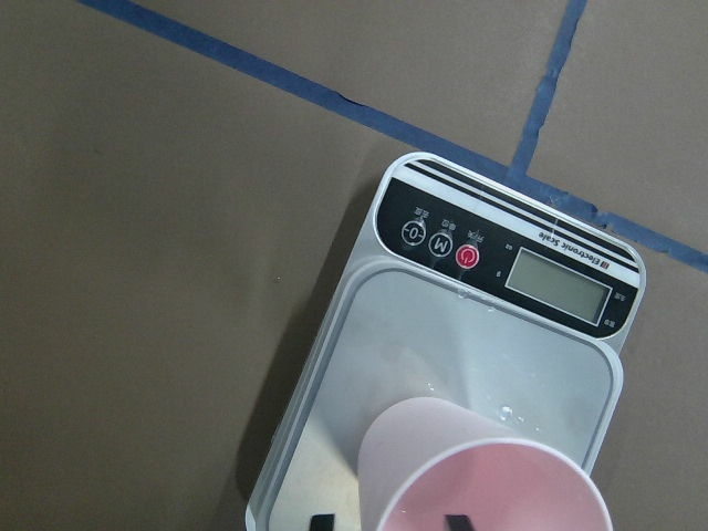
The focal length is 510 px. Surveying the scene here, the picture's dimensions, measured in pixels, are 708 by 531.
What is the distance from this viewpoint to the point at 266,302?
0.258 meters

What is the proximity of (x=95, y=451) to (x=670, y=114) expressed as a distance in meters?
0.351

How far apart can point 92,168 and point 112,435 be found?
129 mm

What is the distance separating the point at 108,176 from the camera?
0.246 meters

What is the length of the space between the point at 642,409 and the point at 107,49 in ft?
1.109

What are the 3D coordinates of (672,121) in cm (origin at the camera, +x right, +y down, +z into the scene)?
(17.7, -8.2, 28.6)

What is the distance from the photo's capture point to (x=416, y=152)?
0.248 m

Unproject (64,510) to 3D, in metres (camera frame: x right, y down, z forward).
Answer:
(-0.141, 0.118, 0.249)

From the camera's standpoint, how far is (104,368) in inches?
9.80

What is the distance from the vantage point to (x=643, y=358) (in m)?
0.289

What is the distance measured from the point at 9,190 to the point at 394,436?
20.8 centimetres

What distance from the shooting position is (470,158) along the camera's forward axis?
0.271 meters

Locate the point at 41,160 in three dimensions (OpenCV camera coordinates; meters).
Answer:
(-0.147, -0.051, 0.241)

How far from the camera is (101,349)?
0.248m

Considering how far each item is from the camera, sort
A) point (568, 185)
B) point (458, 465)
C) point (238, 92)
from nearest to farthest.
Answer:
point (458, 465) < point (238, 92) < point (568, 185)

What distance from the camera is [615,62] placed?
28.0cm

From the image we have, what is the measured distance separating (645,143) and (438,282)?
5.96 inches

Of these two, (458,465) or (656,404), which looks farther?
(656,404)

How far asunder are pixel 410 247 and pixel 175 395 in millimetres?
137

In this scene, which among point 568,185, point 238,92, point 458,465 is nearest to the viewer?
point 458,465

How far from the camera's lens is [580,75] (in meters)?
0.277

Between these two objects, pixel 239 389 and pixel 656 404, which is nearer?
pixel 239 389

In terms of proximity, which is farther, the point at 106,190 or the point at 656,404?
the point at 656,404
